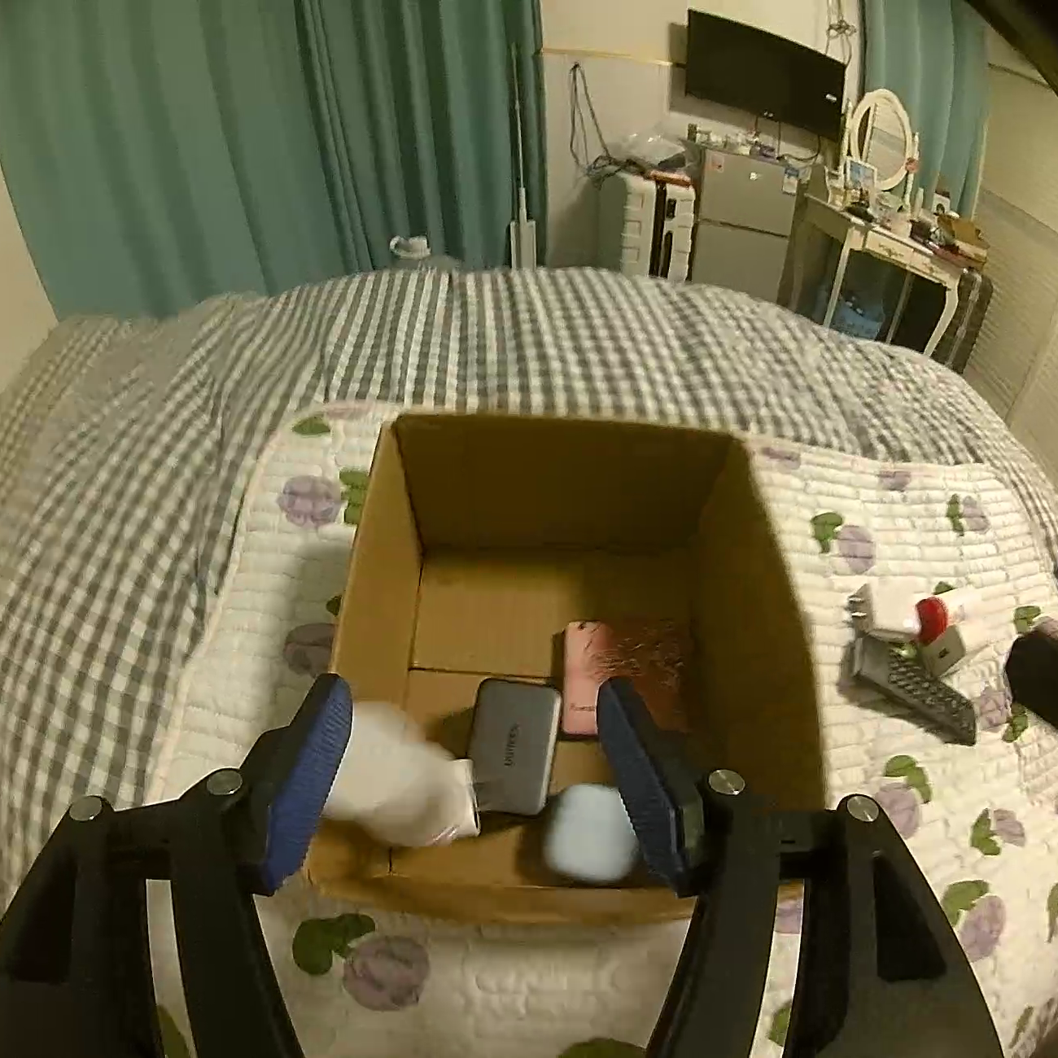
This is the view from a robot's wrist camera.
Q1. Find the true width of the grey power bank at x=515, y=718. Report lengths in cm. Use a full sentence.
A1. The grey power bank at x=515, y=718 measures 4.0 cm across.

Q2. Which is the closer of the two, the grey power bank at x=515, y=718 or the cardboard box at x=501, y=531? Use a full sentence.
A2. Between the grey power bank at x=515, y=718 and the cardboard box at x=501, y=531, the one more in the foreground is the grey power bank.

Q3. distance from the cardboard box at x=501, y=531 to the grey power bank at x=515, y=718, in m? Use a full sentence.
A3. The distance from the cardboard box at x=501, y=531 to the grey power bank at x=515, y=718 is 0.120 m.

